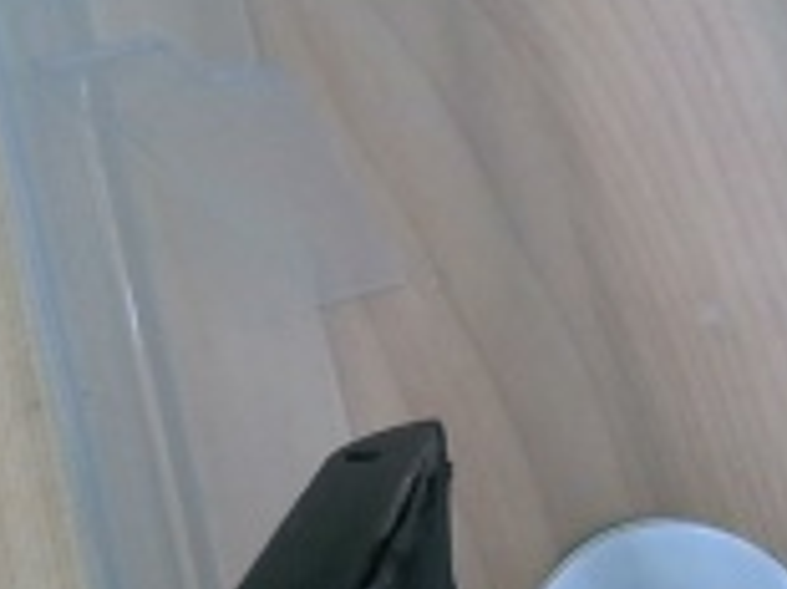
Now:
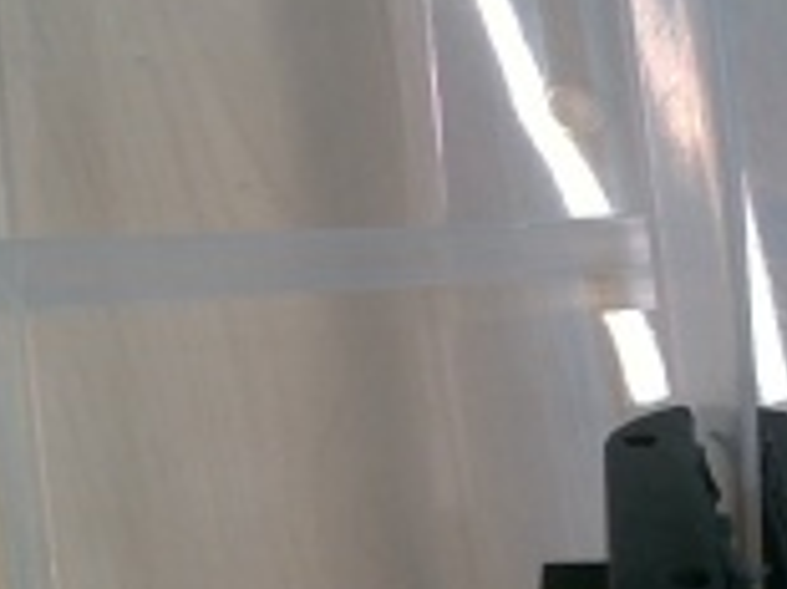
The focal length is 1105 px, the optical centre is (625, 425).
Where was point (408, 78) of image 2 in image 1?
out of view
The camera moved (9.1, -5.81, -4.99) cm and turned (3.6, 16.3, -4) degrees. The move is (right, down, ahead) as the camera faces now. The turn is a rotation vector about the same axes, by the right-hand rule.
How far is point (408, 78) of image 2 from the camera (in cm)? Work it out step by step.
Match in image 1: out of view, so can't triangulate
Depth by eye ≈ 29.3 cm
